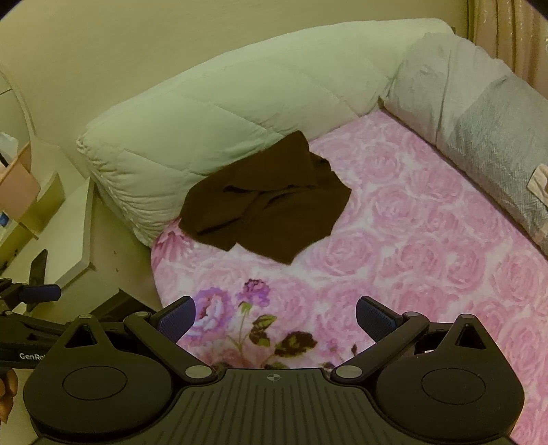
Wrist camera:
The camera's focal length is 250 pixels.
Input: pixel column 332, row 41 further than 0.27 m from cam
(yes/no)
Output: yes
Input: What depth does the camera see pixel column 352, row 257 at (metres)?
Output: approx. 0.43 m
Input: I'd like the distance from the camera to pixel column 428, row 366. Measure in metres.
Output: approx. 0.06 m
